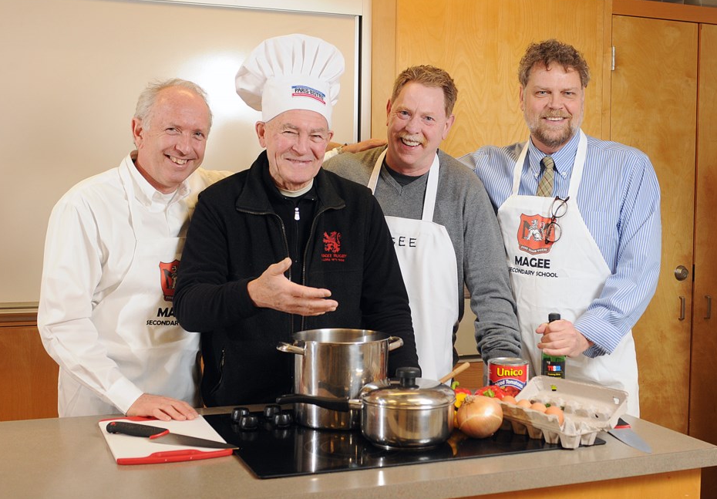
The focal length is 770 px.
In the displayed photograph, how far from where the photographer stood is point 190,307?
1.55 meters

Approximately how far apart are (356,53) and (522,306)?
133 cm

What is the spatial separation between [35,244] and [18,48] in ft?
2.24

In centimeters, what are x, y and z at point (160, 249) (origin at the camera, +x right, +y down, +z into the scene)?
(-45, 0, 177)

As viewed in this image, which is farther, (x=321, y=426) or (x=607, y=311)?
(x=607, y=311)

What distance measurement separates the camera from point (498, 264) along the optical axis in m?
2.01

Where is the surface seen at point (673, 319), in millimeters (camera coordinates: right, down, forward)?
(1337, 298, 3249)

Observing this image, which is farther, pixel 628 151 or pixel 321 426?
pixel 628 151

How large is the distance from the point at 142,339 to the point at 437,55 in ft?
5.57

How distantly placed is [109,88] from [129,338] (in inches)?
52.5

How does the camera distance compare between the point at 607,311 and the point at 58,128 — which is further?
the point at 58,128

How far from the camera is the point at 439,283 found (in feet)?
6.58

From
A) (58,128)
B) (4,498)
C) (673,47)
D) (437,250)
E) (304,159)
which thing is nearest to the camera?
(4,498)

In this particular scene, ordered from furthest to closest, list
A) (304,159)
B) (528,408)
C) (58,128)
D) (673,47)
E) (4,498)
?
(673,47)
(58,128)
(304,159)
(528,408)
(4,498)

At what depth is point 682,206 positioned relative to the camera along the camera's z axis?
10.6 feet

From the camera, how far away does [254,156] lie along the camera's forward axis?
294 centimetres

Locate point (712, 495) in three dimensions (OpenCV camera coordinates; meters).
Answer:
(1.54, 1.07, 3.33)

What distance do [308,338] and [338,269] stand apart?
0.27 metres

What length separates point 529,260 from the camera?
6.84 feet

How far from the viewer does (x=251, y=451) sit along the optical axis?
1.29m

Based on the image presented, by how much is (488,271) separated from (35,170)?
1669mm

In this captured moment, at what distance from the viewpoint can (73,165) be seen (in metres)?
2.74

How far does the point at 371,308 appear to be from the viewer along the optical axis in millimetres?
1777
